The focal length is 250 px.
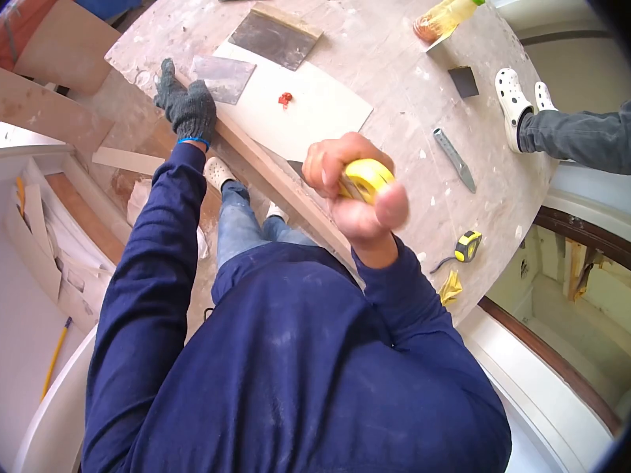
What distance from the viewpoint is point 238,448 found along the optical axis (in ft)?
0.354

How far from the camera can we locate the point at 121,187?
1.050 meters

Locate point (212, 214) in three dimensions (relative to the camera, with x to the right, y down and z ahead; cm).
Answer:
(-54.5, -11.8, 121.0)

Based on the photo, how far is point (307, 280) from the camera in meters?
0.331

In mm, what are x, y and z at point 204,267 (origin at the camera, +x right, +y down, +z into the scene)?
(-583, 164, 1194)

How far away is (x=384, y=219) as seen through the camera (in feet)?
0.511

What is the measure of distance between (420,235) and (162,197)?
20.22 inches

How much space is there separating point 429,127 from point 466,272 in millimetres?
416

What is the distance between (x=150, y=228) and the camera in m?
0.233

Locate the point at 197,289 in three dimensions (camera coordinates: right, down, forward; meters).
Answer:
(-0.615, 0.279, 1.156)

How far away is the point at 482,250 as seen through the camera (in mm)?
596

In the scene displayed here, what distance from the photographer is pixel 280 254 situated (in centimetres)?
50.1

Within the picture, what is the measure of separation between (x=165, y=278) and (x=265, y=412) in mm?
171

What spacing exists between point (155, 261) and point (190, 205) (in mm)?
89

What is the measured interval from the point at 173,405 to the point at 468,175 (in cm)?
67.5

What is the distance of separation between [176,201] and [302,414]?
26.3 cm

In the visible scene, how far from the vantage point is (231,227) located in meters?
0.684

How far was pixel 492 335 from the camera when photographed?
0.917 m
